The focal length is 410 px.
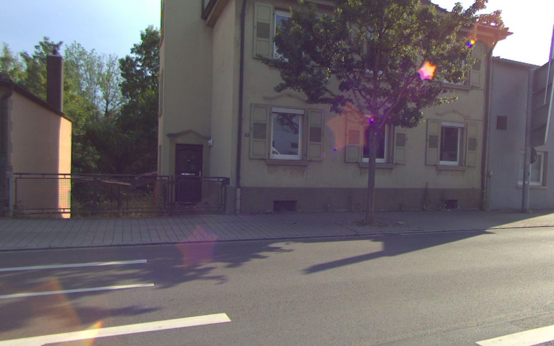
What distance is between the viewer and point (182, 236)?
27.6 ft

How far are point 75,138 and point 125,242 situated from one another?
28969 millimetres

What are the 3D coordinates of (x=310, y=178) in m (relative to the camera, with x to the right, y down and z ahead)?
(1.07, 0.18, 13.04)

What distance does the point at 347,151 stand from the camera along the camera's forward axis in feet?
43.8

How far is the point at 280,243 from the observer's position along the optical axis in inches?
311

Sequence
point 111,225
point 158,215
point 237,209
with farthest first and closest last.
1. point 237,209
2. point 158,215
3. point 111,225

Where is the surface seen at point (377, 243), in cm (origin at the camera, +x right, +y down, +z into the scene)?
(206, 139, 824)

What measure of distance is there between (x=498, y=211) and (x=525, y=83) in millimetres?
4847

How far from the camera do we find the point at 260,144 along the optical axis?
484 inches

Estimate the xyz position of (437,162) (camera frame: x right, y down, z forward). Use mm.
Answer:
(5869, -356, 14620)

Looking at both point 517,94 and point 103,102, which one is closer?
point 517,94

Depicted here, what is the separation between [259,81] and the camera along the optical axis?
40.4 ft

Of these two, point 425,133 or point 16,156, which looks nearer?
point 16,156

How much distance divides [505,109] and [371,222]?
8802 mm

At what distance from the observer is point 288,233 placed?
922 cm

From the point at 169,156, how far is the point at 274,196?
4.48 metres

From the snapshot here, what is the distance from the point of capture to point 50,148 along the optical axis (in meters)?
16.1

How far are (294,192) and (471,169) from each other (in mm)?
7380

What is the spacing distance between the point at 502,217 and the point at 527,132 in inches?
174

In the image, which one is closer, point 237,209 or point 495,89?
point 237,209

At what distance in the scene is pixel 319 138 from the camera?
13.0 metres

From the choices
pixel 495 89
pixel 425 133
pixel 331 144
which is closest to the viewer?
pixel 331 144

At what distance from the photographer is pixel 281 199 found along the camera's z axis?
12883 millimetres
